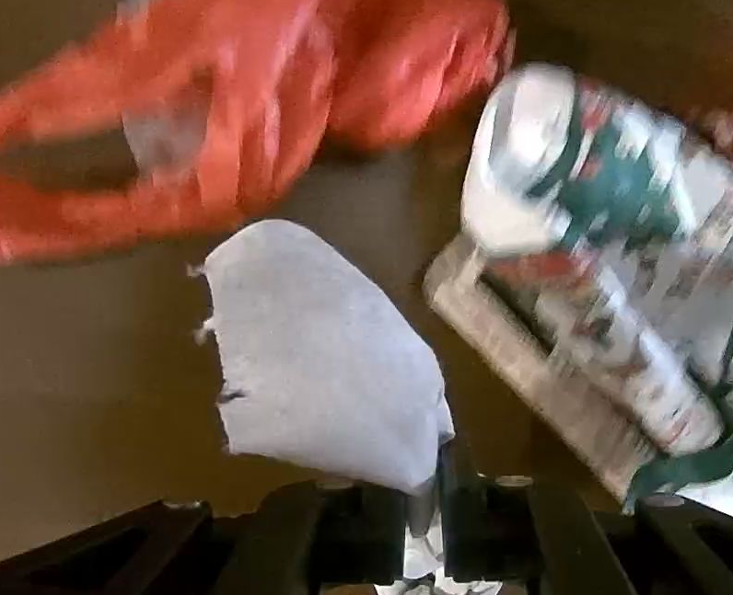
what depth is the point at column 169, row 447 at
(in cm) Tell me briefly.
24.0 centimeters.
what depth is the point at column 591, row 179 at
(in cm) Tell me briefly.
24.0 centimeters.
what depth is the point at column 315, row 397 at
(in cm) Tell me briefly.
11.0 centimeters.
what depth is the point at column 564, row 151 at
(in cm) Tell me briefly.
23.5 centimeters.
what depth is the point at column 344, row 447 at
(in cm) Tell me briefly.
10.8 centimeters.
